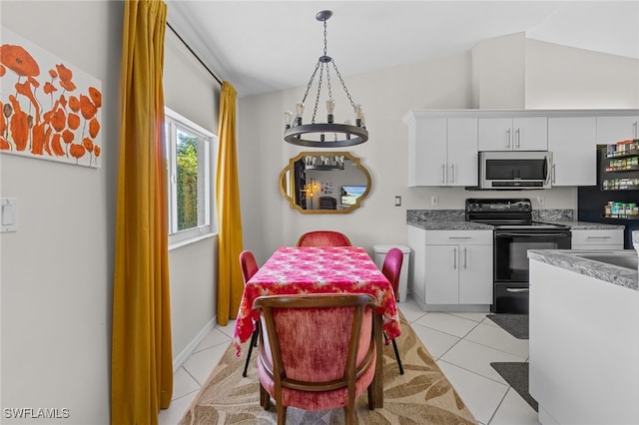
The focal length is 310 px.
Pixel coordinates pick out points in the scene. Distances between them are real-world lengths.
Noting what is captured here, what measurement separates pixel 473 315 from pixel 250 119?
11.4 feet

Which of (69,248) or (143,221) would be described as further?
(143,221)

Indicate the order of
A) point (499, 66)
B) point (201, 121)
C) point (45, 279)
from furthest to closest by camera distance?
point (499, 66) > point (201, 121) > point (45, 279)

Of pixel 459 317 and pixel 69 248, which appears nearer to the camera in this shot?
pixel 69 248

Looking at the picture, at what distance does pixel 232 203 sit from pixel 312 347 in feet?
7.53

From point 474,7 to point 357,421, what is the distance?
3.47 m

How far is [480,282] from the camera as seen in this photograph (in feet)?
10.9

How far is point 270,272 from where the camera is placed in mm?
1885

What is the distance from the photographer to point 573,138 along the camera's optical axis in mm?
3473

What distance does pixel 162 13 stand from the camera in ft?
5.93

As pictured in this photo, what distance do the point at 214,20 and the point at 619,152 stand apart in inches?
118

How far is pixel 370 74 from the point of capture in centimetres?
390

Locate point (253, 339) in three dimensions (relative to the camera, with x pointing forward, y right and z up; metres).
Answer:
(2.27, -0.49, -0.94)

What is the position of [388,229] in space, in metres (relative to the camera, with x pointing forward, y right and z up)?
(3.93, 0.89, -0.22)

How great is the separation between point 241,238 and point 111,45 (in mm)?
2180

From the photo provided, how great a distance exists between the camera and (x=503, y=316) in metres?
3.23

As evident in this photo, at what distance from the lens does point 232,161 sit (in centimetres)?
329

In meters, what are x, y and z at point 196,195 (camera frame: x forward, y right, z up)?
(3.08, -1.23, 0.17)

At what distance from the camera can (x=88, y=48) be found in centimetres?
143

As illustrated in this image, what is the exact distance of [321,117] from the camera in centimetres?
394

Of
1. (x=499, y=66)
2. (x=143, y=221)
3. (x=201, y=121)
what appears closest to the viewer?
(x=143, y=221)

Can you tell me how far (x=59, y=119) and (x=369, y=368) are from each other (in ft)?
5.71

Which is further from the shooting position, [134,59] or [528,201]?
[528,201]
